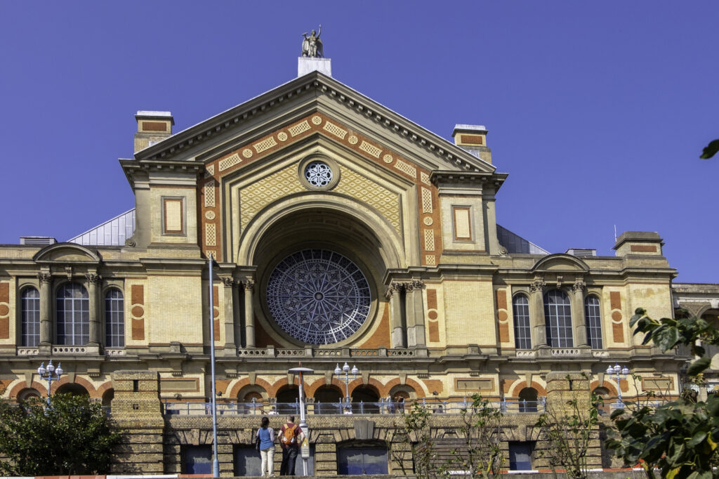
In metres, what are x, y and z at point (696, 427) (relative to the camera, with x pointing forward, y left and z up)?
(8.44, -2.67, -1.49)

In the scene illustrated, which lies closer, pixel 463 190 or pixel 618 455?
pixel 618 455

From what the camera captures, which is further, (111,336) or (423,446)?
(111,336)

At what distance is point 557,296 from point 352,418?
20221 mm

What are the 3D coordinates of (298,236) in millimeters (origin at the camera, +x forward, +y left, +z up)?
(59688, 3399, 177)

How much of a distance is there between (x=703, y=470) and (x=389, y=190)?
4964 cm

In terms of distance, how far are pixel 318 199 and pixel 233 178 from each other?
4.66m

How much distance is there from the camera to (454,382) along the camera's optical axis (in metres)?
54.5

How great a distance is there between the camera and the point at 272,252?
5928cm

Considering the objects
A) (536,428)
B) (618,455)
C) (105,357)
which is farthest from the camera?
(105,357)

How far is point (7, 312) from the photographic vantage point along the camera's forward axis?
52656 millimetres

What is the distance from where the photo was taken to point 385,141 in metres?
58.6

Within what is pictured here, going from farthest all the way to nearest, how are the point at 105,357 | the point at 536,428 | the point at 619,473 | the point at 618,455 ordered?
the point at 105,357 → the point at 536,428 → the point at 619,473 → the point at 618,455

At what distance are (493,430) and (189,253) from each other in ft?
67.6

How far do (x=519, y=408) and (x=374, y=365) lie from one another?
1179cm

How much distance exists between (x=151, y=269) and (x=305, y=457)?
67.6ft

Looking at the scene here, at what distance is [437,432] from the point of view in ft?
139

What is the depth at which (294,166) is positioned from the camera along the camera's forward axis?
5747cm

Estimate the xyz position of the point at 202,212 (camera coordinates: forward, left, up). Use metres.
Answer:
(55.69, 8.19, 1.41)

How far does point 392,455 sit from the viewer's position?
39.5m

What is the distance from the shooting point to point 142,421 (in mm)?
38344

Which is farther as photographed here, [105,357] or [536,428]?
[105,357]

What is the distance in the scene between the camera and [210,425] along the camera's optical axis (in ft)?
134
